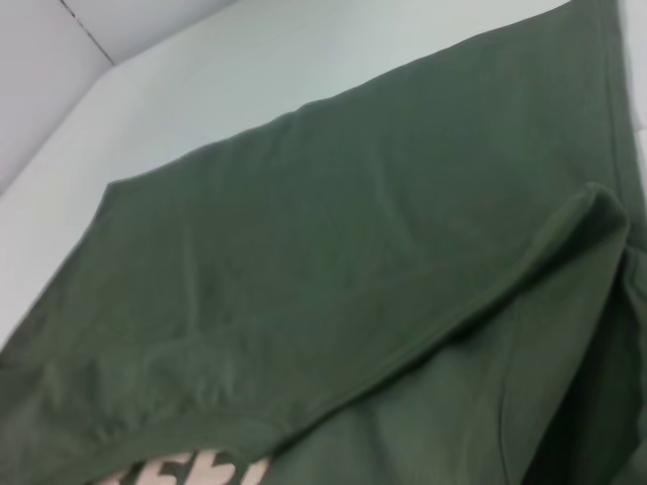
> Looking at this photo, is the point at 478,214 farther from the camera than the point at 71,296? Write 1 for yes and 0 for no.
0
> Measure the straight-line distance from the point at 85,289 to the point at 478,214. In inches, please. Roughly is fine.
~15 in.
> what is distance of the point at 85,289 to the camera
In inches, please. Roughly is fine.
~22 in.
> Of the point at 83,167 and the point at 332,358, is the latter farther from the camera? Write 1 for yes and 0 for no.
0
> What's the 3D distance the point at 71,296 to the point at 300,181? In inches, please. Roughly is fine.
~10 in.
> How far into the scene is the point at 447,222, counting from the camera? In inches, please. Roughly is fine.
~14 in.
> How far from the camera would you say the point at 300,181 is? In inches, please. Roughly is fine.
~19 in.
